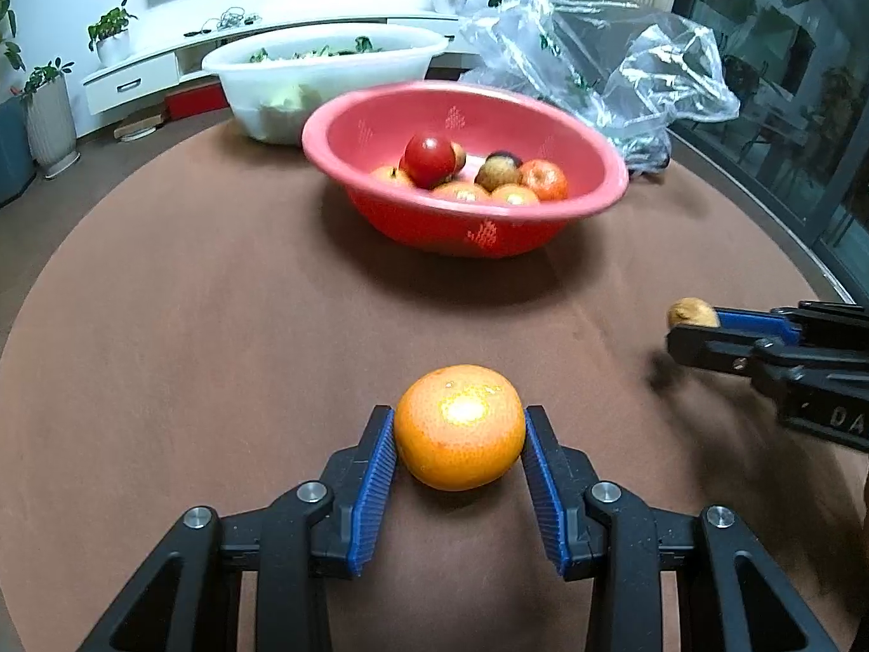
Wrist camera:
To place a cup beside the small tan fruit at column 690, row 310 on the side away from the orange at column 461, row 422, should it go left or right of the small tan fruit at column 690, row 310 in the image?
Answer:
Right
From the camera's view, can you rule out the orange at column 461, row 422 being to the right of the small tan fruit at column 690, row 310?
Answer:
Yes
Scanning this photo from bottom to top, which do you reach first, the small tan fruit at column 690, row 310 or the orange at column 461, row 422?
Answer:
The orange
If a grayscale depth render shows close things white and distant things black, which would be blacker, the small tan fruit at column 690, row 310 or the orange at column 461, row 422?
Answer:
The small tan fruit
